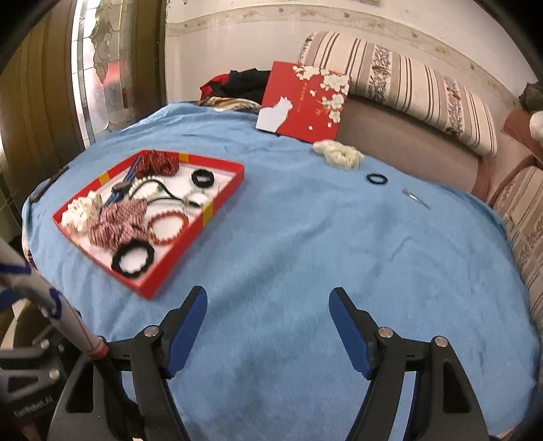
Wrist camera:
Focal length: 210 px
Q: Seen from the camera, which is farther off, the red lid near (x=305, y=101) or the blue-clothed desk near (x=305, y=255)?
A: The red lid is farther.
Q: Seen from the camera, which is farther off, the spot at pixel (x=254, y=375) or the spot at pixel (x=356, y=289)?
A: The spot at pixel (x=356, y=289) is farther.
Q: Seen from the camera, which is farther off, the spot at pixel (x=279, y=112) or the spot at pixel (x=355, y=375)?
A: The spot at pixel (x=279, y=112) is farther.
